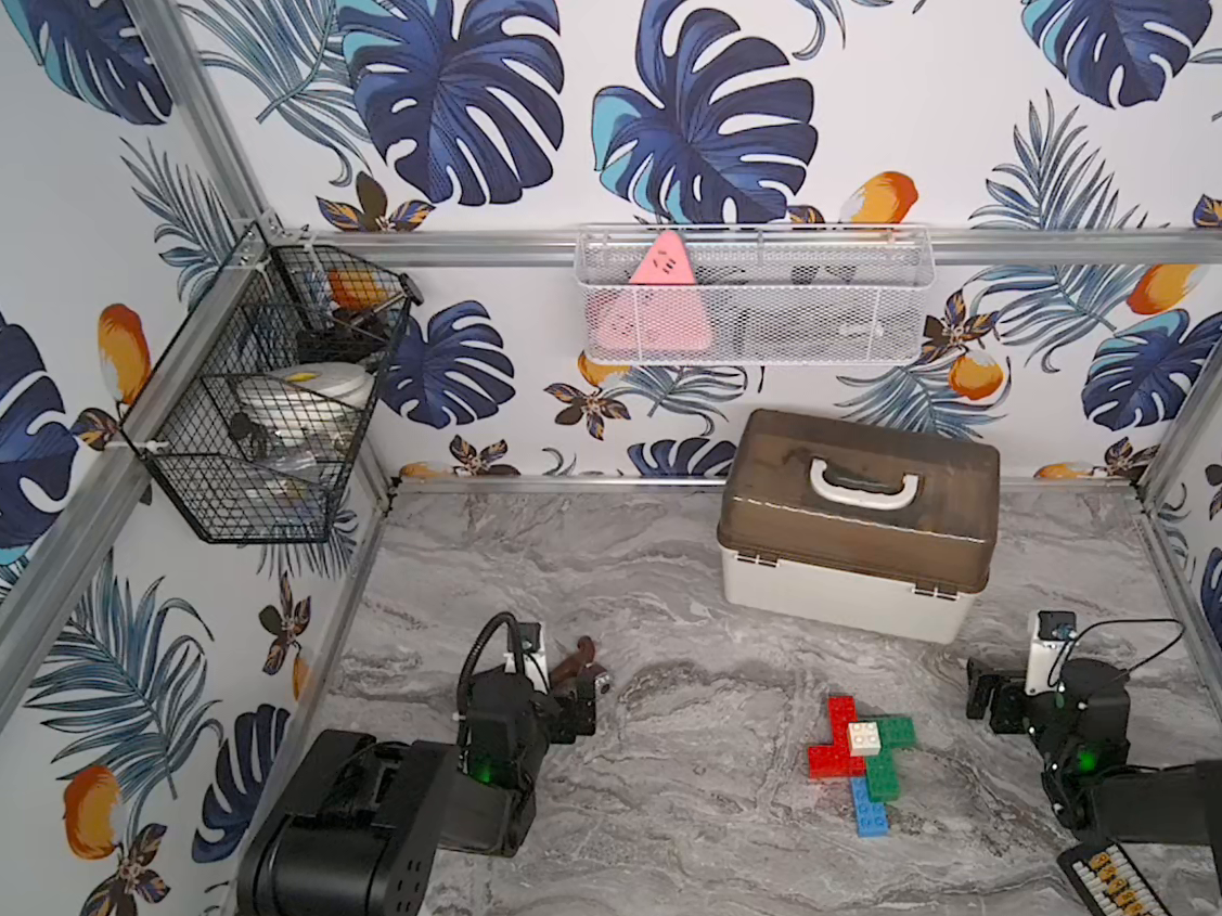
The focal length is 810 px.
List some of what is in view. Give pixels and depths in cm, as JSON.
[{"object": "brown wooden stamp", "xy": [581, 663], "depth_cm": 100.6}, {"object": "white bowl in basket", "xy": [294, 401], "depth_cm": 81.2}, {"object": "brown lid storage box", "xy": [825, 525], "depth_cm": 91.8}, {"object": "pink triangle card", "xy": [652, 314], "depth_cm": 89.0}, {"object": "black abacus tray", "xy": [1107, 877], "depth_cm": 85.0}, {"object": "black wire basket", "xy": [254, 424], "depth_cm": 83.4}]
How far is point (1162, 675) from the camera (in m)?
1.028
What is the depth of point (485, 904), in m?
0.854
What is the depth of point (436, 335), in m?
1.073
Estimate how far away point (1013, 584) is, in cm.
113.8
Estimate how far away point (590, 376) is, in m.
1.136
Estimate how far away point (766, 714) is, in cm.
99.4
